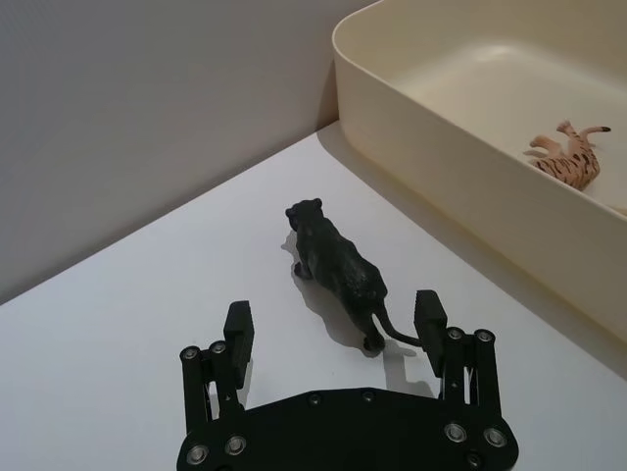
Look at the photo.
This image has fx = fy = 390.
what is distance of point (472, 428) to the camera
Report lengths in centimetres.
11
Find the distance between the small black plastic panther figurine near (333, 263) and the camera. Report lengths in centimetres.
19
Let me know the depth of point (512, 428). Report lengths in centimetres.
18
Could you check which is nearer to the camera, point (264, 114) or point (9, 331)?
point (9, 331)
What's the camera depth reading for point (551, 67)? Report lengths in centimetres.
36
